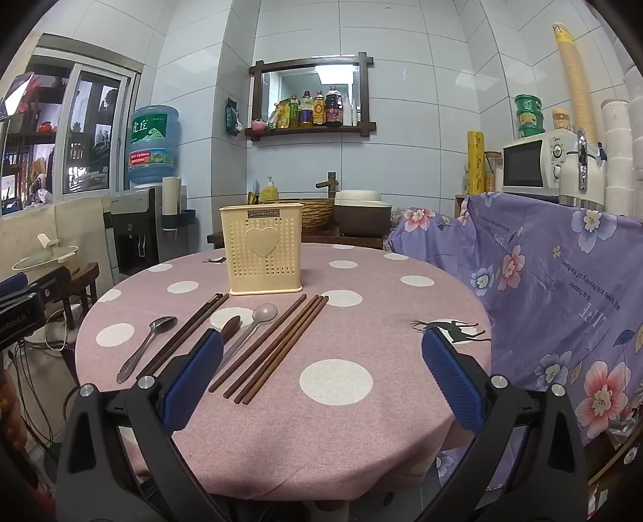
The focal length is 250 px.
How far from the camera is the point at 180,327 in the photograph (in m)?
0.302

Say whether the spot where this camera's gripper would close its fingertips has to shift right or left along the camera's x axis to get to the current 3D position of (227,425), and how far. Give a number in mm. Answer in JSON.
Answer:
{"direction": "left", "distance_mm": 79}

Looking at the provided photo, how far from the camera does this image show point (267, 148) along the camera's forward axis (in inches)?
54.39

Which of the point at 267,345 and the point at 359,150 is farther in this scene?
the point at 359,150

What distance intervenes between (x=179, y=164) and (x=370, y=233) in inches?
40.02

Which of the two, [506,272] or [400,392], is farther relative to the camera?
[506,272]

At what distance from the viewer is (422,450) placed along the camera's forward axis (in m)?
0.145

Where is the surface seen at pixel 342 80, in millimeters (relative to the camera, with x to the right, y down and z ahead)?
(122, -1091, 1214)

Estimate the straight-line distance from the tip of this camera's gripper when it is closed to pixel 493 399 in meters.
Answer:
0.092

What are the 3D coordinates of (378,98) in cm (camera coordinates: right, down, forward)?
(33.5, -95.3, 121.1)

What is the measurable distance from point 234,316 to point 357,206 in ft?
2.259

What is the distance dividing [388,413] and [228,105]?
4.681 feet

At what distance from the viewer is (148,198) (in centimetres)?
82.6

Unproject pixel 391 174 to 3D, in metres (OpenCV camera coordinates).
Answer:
(0.399, -0.491, 1.329)

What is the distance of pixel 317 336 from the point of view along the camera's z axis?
0.989 ft

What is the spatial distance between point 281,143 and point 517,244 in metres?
1.326

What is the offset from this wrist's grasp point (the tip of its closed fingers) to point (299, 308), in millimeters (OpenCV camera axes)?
(-37, 40, 250)

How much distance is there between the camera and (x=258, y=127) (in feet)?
4.142

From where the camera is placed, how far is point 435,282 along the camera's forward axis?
477 mm

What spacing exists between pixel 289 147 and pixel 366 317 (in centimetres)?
128.7

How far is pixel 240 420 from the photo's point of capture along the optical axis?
16.6 cm

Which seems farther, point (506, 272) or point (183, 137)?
point (183, 137)

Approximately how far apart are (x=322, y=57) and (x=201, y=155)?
97.2cm

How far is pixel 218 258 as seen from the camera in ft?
2.184

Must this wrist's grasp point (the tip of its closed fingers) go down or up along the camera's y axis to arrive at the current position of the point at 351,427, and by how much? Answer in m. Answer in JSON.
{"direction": "down", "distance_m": 0.098}

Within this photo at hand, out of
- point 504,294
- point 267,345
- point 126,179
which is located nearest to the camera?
point 267,345

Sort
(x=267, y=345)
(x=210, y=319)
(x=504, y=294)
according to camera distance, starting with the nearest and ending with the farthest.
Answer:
(x=267, y=345), (x=210, y=319), (x=504, y=294)
